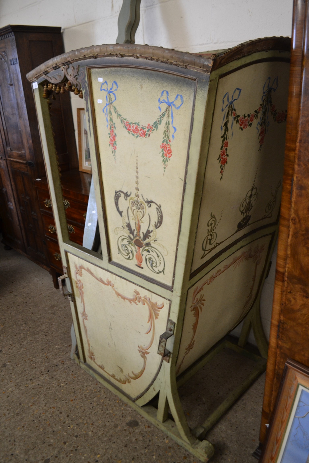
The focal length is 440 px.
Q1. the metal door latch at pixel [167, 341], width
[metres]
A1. roughly 0.05 m

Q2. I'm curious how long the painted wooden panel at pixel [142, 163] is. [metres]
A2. roughly 0.73 m

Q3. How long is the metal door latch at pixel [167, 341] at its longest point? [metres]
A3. roughly 0.16 m

